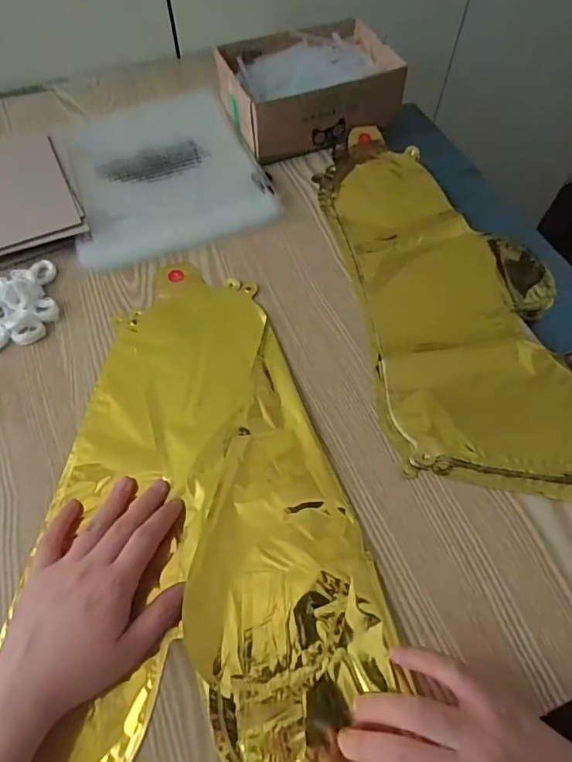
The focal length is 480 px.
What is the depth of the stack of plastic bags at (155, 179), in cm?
53.6
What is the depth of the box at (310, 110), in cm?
55.1
